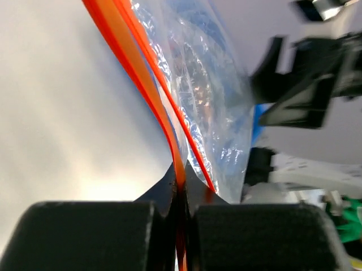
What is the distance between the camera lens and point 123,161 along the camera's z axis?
0.45 metres

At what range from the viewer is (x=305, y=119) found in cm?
26.0

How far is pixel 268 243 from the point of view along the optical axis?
0.03 m

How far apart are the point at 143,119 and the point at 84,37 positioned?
0.21m

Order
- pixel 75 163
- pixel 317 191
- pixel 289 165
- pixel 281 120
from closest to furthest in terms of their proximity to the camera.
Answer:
pixel 281 120
pixel 75 163
pixel 289 165
pixel 317 191

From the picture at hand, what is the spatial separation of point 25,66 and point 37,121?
3.88 inches

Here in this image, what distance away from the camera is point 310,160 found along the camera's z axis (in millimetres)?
509

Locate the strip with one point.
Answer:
(141, 68)

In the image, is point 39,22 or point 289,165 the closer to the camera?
point 39,22

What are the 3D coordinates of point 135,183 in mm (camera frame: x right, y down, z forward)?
(-94, 102, 451)

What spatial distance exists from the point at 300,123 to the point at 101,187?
341mm

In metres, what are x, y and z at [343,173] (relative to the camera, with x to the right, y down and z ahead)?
(0.357, 0.087, 0.473)

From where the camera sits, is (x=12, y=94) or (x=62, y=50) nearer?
(x=12, y=94)

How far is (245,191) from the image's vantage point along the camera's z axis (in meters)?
0.70

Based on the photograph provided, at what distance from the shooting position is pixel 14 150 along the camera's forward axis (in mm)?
332

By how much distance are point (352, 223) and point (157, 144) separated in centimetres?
131.3

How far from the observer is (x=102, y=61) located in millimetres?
476

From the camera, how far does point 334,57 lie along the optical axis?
23.8cm
